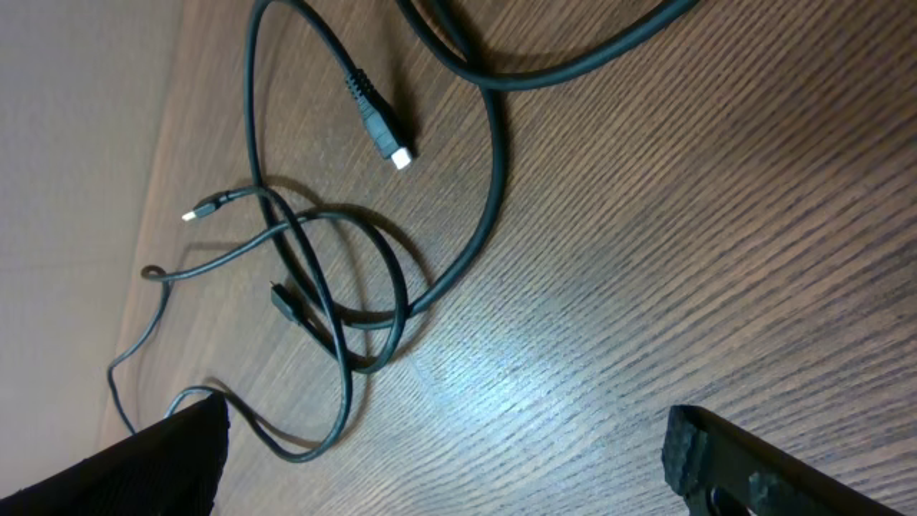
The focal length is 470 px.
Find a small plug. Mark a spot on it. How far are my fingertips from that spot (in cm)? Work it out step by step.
Where the fingertips would meet: pixel (453, 427), depth ≈ 9.5 cm
Small plug: pixel (380, 121), depth ≈ 20.0 cm
Forward = object depth − fingertip depth = 20.0 − 9.5 = 10.5 cm
Right of the fingertips ≈ -3.1 cm
Down from the fingertips ≈ -9.3 cm
Distance = √(forward² + right² + down²) = √(10.5² + (-3.1)² + (-9.3)²) = 14.4 cm
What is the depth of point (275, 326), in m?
0.306
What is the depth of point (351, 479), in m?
0.271
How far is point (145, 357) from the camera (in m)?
0.508
